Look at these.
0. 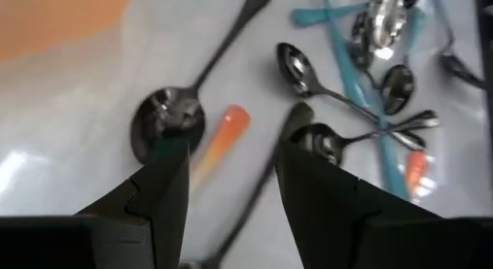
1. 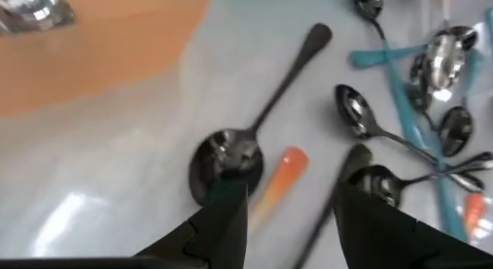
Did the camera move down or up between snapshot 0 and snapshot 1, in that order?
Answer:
up
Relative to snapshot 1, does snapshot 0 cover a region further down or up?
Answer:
down
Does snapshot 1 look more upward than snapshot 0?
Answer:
yes
